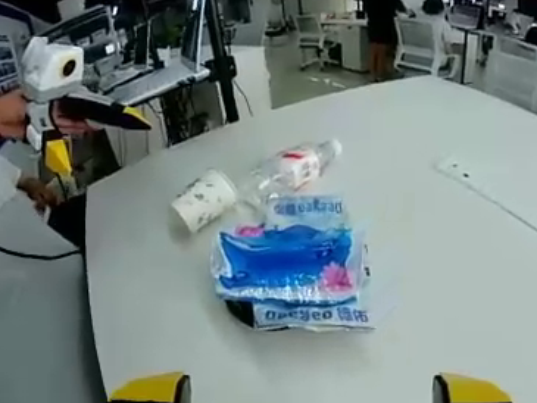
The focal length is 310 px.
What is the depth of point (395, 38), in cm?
281.5
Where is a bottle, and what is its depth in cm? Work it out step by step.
Position in the image: (296, 166)
Endpoints: (280, 152), (299, 187)
Apparent size = sqrt((299 - 280)^2 + (187 - 152)^2) = 40 px
True size ≈ 5.9 cm
Distance from the camera = focal length * true size / apparent size = 310 * 5.9 / 40 = 45.7 cm
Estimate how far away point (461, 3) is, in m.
2.42
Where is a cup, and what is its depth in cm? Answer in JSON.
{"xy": [208, 196], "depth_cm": 39.7}
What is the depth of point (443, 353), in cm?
26.0
